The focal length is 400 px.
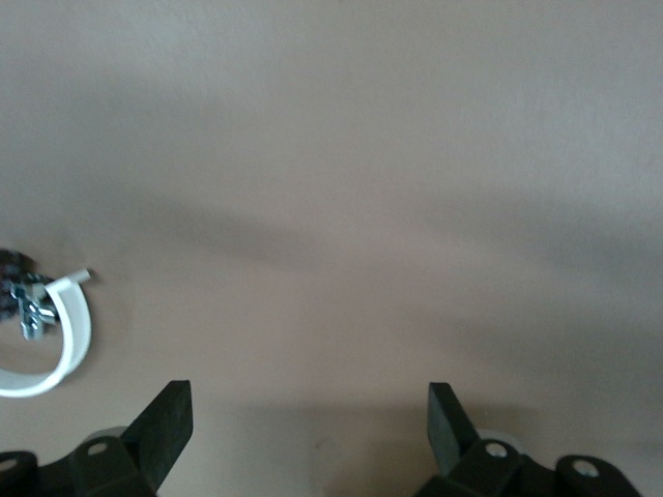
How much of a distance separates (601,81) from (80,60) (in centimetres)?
38.0

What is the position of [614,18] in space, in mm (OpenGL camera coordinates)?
(186, 156, -265)

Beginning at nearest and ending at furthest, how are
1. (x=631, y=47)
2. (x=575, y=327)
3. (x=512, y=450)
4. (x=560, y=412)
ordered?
(x=512, y=450) → (x=631, y=47) → (x=575, y=327) → (x=560, y=412)

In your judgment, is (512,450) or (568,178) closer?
(512,450)

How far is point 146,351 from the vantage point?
0.38 metres

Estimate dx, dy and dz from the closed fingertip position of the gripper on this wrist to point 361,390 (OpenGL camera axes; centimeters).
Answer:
(3.5, -6.5, -20.6)

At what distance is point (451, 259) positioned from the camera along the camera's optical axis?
325 mm

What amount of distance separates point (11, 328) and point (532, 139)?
490mm

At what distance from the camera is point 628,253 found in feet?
1.02

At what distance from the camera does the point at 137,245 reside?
34.5cm

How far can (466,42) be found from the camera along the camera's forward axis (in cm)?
27.7

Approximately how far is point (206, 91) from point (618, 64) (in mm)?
293

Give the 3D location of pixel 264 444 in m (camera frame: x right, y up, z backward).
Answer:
(-0.070, -0.192, -0.399)

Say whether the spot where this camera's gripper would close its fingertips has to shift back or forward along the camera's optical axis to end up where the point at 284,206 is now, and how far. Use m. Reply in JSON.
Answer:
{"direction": "forward", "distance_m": 0.159}

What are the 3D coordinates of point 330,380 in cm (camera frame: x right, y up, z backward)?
(-0.3, -11.8, -37.0)

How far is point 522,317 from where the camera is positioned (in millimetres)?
335

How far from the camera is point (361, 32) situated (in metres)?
0.28

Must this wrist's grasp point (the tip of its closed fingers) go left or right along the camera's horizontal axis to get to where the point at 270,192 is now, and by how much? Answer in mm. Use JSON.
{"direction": "left", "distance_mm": 41}

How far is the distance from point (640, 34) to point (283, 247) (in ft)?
0.96

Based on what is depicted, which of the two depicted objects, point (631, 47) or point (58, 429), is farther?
point (58, 429)

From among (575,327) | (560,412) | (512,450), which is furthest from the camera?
(560,412)

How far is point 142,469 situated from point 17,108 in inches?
13.07

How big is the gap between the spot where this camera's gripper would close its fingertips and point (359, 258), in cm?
17.9

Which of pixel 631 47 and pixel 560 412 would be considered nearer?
pixel 631 47

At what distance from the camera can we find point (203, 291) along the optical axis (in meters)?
0.35

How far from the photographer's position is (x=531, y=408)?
0.36 metres

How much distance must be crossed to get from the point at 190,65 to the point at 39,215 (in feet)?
0.62
